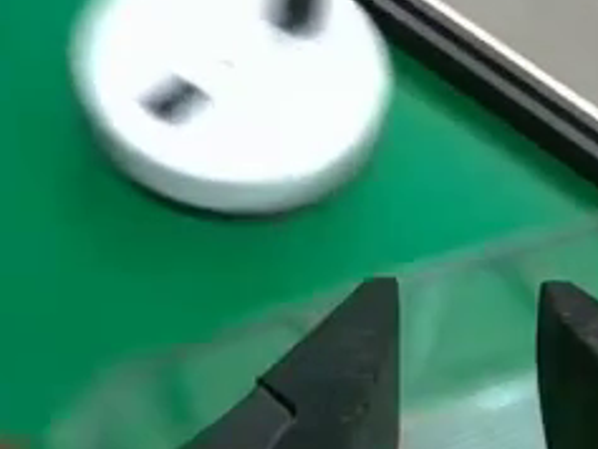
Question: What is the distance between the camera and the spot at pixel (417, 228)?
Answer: Approximately 35.2 cm

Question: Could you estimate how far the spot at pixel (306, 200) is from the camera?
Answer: Approximately 35.0 cm

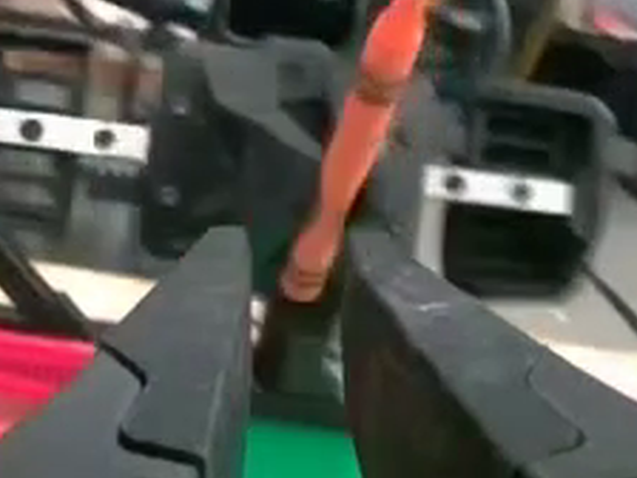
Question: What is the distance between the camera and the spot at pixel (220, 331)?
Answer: Approximately 7.9 cm

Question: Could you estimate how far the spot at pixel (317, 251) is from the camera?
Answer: Approximately 20.0 cm

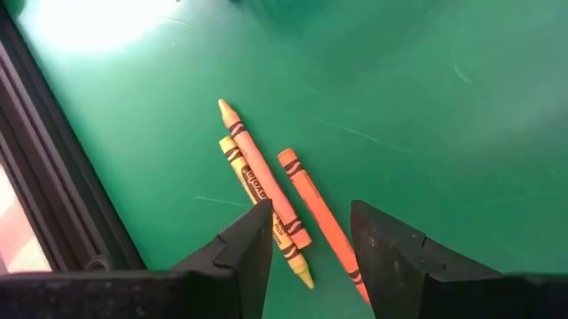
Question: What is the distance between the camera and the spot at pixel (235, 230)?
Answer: Approximately 7.7 cm

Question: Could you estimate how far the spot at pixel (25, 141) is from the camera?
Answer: Approximately 23.2 cm

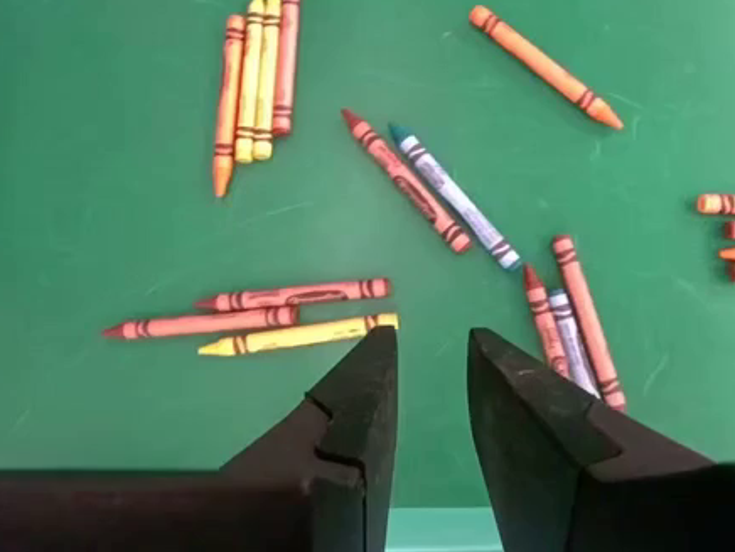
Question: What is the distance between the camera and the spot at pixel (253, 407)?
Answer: Approximately 25.4 cm

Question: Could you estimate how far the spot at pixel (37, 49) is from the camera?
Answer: Approximately 28.7 cm

